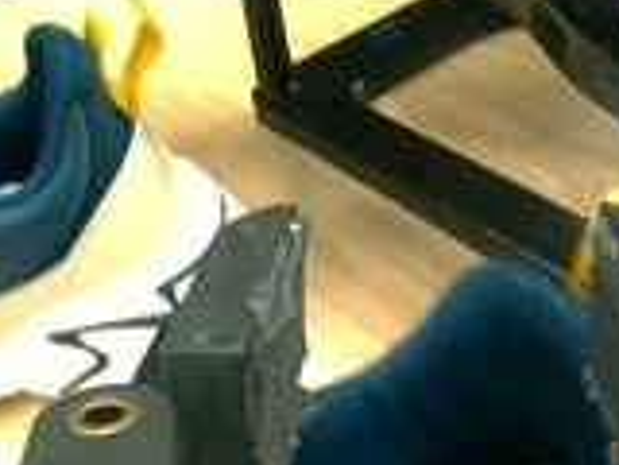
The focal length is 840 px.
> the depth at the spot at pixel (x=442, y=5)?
414 millimetres
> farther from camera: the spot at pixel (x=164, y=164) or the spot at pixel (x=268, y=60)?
the spot at pixel (x=268, y=60)
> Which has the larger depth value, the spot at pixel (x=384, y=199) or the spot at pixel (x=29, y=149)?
the spot at pixel (x=384, y=199)
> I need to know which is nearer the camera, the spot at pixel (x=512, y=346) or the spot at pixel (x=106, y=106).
the spot at pixel (x=512, y=346)
